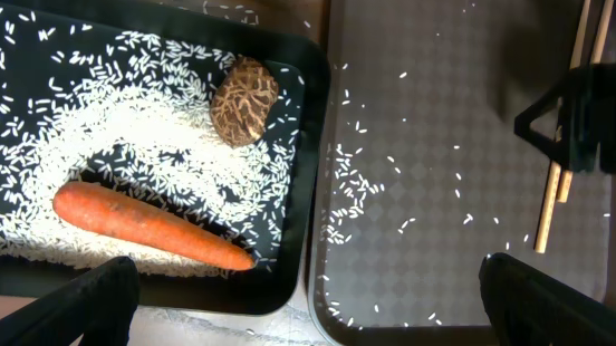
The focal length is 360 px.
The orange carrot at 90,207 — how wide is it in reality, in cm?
2.4 cm.
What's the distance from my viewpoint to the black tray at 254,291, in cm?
26.4 cm.
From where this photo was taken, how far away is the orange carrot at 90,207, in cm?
22.8 cm.
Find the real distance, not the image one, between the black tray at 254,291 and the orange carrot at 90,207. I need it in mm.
125 mm.
